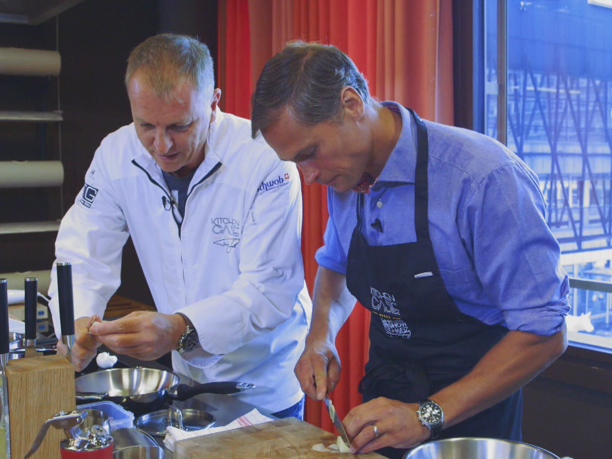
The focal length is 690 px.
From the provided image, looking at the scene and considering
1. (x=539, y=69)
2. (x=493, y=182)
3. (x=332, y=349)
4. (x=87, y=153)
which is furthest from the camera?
(x=87, y=153)

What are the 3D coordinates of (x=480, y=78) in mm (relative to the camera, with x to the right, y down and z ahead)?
(713, -616, 2809)

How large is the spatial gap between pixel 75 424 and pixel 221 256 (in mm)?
1033

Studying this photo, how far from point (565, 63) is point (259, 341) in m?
1.66

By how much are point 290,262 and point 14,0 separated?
74.3 inches

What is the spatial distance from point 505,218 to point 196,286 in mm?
1031

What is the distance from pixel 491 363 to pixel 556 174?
1588mm

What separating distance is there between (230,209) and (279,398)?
0.57 m

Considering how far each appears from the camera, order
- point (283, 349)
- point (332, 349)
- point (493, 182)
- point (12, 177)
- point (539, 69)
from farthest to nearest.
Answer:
point (12, 177) > point (539, 69) > point (283, 349) > point (332, 349) > point (493, 182)

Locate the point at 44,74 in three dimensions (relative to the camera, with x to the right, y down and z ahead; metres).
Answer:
(-1.44, -0.85, 3.83)

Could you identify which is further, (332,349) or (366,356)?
(366,356)

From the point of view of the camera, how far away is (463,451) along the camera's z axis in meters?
1.12

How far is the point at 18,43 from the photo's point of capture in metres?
4.18

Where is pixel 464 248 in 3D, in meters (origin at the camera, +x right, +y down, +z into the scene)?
(0.33, 0.04, 1.43)

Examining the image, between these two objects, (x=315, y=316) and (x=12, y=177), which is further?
(x=12, y=177)

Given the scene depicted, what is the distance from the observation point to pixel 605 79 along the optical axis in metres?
2.58

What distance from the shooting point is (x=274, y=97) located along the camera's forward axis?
4.60 ft

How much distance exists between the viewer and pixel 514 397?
5.18 feet

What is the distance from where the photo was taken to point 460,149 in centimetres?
145

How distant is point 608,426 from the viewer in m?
2.41

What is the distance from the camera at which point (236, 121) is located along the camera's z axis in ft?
7.00

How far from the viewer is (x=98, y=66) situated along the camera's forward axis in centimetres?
430

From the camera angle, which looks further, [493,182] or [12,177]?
[12,177]
